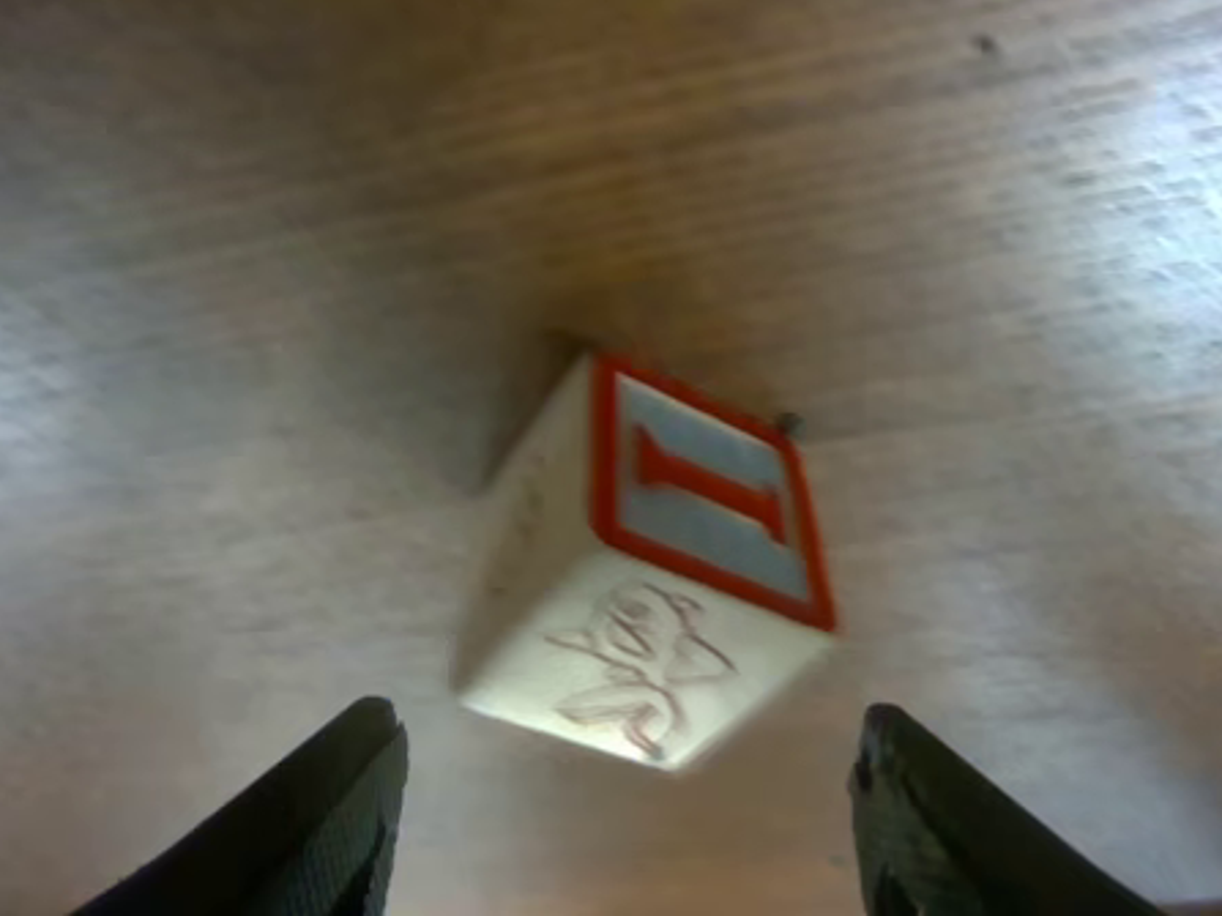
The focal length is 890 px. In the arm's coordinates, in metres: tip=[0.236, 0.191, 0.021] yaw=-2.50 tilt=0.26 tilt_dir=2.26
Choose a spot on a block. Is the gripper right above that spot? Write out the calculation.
Block: pixel (652, 619)
Where the gripper would land: (621, 738)
Offset right in the picture ~ 0.003 m
Offset up in the picture ~ 0.019 m
Picture right, in the arm's axes = (cos(yaw), sin(yaw)) = (cos(-2.50), sin(-2.50)) = (-0.801, -0.598)
Picture up, in the arm's axes = (-sin(yaw), cos(yaw)) = (0.598, -0.801)
Move = offset right * picture right + offset up * picture up = 0.003 * (-0.801, -0.598) + 0.019 * (0.598, -0.801) = (0.009, -0.017) m
New position = tip + move = (0.236, 0.191) + (0.009, -0.017) = (0.245, 0.174) m
Distance to move = sqrt(0.009**2 + (-0.017)**2) = 0.019 m
Lined up (within 0.02 m)? 0.019 < 0.02, so yes
